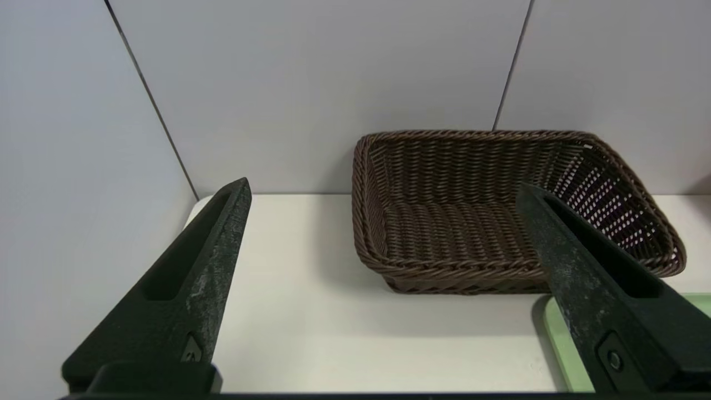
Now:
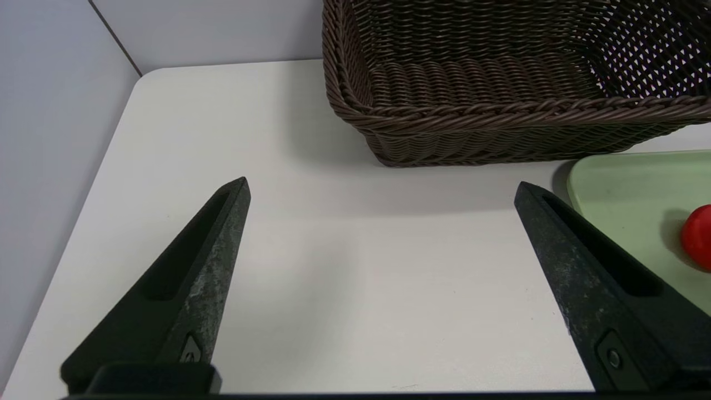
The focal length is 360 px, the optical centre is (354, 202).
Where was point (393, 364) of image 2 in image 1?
out of view
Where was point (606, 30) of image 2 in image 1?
[569, 189]
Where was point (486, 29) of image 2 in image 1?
[476, 183]
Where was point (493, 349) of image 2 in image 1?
out of view
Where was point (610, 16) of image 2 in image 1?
[570, 180]
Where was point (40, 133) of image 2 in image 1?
[127, 255]
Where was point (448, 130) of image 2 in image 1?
[445, 279]
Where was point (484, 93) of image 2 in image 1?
[476, 233]
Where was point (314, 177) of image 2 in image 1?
[336, 299]
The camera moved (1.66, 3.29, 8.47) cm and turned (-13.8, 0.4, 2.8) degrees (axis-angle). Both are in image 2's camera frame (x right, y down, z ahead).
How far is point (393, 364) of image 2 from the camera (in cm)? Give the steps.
In image 1: out of view, so can't triangulate
Estimated depth ≈ 24.3 cm
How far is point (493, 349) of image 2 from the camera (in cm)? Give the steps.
In image 1: out of view, so can't triangulate
Estimated depth ≈ 24.5 cm
